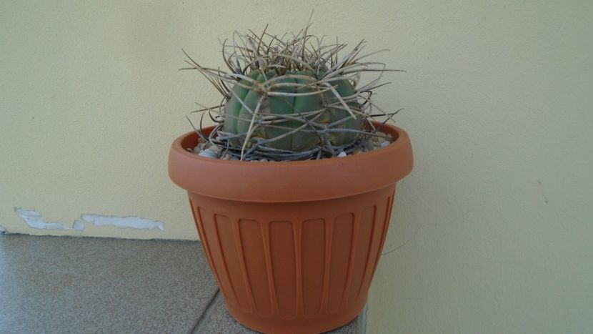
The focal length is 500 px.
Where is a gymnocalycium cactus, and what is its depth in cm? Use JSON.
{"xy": [291, 98], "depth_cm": 41.6}
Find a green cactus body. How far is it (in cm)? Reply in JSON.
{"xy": [293, 109], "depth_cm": 41.4}
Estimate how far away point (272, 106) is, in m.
0.415
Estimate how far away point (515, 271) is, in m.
0.613
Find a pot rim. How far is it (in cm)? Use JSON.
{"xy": [291, 172], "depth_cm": 38.7}
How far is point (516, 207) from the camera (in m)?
0.595
